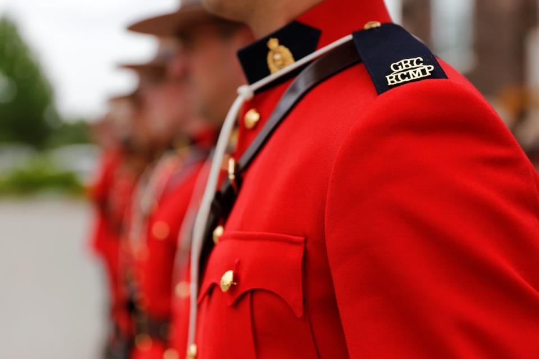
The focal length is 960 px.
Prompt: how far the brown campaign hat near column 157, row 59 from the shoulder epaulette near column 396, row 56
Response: 1.789 m

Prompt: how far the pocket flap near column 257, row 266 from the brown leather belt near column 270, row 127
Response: 0.167 m

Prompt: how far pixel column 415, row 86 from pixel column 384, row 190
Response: 0.108 m

